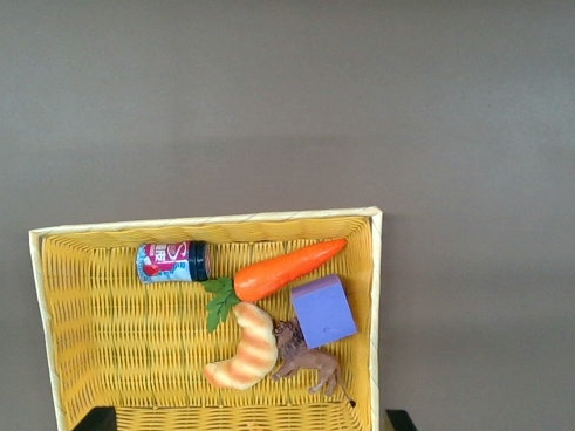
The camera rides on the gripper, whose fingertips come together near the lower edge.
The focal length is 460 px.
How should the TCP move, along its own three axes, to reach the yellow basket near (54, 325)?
left 0.256 m, down 0.064 m and forward 0.361 m
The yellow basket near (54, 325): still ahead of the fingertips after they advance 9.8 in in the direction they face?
yes
